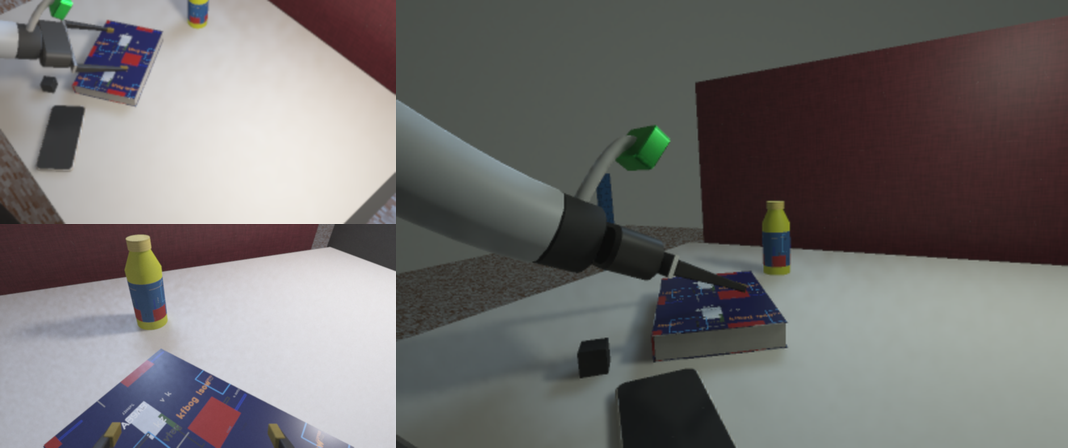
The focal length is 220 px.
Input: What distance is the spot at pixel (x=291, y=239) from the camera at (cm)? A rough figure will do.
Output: 68 cm.
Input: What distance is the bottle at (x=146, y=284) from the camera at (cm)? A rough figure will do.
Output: 29 cm.
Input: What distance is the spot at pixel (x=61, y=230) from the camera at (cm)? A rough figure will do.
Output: 47 cm.
